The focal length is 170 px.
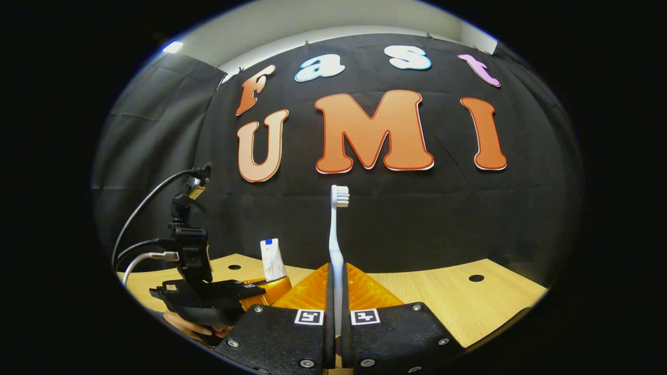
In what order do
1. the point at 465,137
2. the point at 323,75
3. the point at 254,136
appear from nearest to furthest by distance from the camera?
the point at 465,137 < the point at 323,75 < the point at 254,136

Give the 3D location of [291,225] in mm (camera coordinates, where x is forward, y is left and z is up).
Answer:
(531, 146, -128)

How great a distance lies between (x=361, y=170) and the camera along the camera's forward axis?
45.0 cm

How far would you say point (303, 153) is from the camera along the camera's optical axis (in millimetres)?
503

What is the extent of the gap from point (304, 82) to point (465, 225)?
0.789m

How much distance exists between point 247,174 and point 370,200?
47.7 centimetres

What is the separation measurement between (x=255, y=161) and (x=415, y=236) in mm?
620

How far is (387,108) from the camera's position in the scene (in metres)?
0.410

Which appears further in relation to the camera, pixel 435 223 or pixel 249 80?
pixel 249 80

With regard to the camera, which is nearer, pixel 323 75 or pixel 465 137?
pixel 465 137

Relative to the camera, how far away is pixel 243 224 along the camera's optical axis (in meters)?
0.606

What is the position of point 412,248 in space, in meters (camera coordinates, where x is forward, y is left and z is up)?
(0.423, -0.226, -0.186)

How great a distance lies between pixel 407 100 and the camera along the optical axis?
39.0 centimetres

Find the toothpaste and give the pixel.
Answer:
(272, 259)

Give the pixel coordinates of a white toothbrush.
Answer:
(336, 245)

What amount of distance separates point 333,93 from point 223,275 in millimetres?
762

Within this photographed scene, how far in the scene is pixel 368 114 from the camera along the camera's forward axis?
0.429 metres

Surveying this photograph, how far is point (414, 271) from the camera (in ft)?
1.402

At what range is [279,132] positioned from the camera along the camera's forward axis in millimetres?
533
